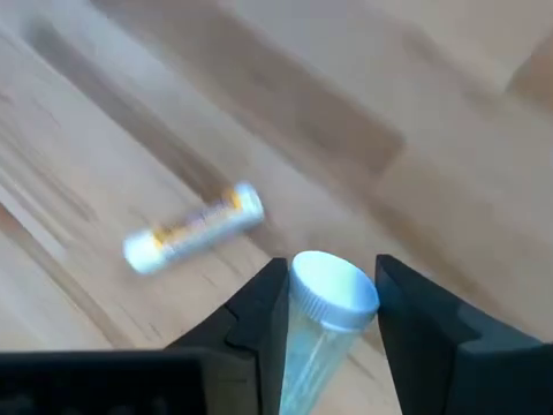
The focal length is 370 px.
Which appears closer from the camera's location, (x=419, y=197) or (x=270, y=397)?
(x=270, y=397)

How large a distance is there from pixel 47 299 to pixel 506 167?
0.841ft

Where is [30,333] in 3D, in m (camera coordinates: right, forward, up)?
(-0.145, 0.228, -0.075)

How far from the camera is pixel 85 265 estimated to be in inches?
8.61

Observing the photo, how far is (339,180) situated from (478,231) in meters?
0.068

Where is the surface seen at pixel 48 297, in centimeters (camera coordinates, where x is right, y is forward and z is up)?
(-13.3, 22.5, -5.3)

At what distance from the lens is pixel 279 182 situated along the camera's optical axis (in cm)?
18.9

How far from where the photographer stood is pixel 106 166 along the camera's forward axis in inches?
8.56

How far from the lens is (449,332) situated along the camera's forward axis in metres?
0.062

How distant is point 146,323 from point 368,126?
0.513 feet

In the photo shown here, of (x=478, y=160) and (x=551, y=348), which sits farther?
(x=478, y=160)

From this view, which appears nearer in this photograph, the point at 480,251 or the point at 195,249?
the point at 480,251

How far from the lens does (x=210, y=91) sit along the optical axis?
20.1 centimetres

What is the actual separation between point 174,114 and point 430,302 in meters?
0.173

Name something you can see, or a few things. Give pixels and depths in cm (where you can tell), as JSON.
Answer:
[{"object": "bench", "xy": [476, 161], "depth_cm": 16.4}, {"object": "narrow yellow-labelled tube", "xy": [195, 228], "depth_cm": 19.3}, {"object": "slim clear vial", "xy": [320, 302]}]

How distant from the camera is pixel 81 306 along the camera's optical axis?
0.219 m

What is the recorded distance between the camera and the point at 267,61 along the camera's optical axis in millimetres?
193

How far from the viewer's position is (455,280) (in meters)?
0.165
